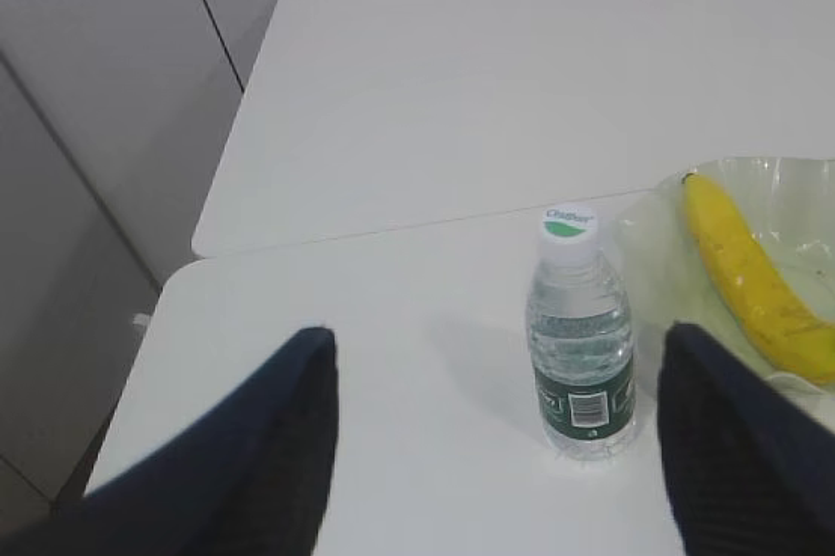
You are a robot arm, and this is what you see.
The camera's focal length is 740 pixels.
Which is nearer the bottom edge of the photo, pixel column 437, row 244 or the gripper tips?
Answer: the gripper tips
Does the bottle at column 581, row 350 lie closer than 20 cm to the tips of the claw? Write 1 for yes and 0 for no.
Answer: 0
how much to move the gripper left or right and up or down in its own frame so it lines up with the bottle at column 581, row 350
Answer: right by 4.8 cm / down by 14.9 cm
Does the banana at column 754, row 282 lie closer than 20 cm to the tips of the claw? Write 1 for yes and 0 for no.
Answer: 0
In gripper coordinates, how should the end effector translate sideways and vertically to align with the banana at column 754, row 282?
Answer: right by 17.7 cm / down by 16.8 cm
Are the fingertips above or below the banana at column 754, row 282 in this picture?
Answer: below
